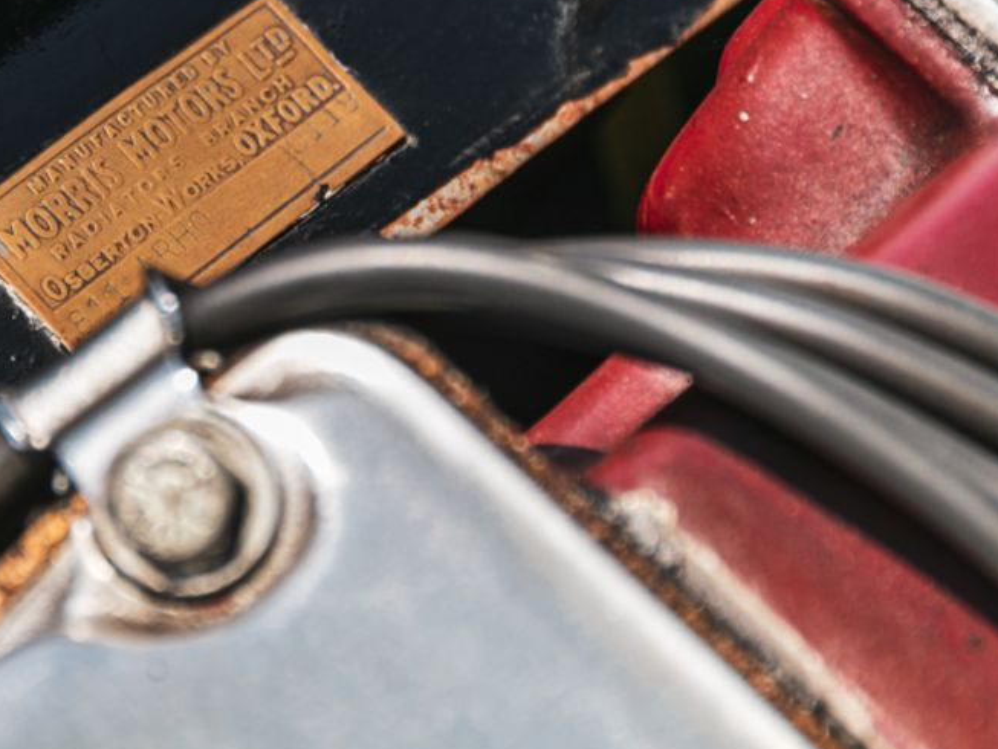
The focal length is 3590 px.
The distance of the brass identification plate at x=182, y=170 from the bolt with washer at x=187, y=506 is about 0.148 m.
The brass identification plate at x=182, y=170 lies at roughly 0.694 m from the camera.
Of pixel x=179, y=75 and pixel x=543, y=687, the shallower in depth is pixel x=543, y=687.
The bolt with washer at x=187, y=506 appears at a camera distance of 0.554 m.
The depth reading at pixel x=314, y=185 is 0.698 m.
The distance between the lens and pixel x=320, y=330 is 0.576 m.
